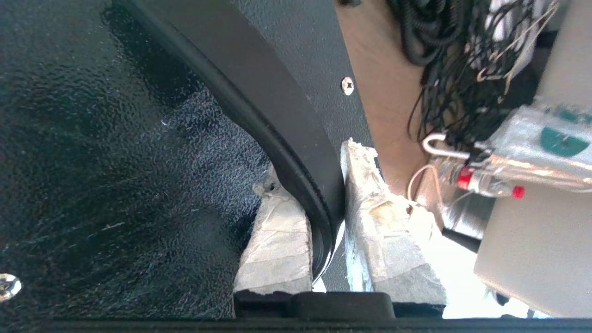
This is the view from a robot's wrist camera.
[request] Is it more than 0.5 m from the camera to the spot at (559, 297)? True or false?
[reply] True.
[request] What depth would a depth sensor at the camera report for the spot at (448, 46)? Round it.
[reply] 0.68 m.
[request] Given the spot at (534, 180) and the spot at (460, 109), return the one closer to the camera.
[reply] The spot at (534, 180).
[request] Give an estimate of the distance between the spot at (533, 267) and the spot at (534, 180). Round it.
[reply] 0.23 m.
